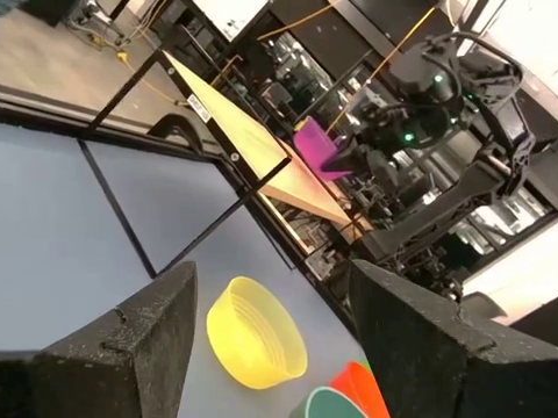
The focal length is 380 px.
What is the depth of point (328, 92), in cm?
390.3
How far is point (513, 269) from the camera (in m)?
3.35
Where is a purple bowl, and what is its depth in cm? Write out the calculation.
Pixel: (315, 146)
Edges: (305, 163), (332, 142)
Span in the image = sqrt((332 - 305)^2 + (163 - 142)^2) = 34 px
Physical span ≈ 5.7 cm
Distance = focal length * physical span / span in the image = 380 * 5.7 / 34 = 63.7 cm
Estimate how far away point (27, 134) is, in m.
0.41
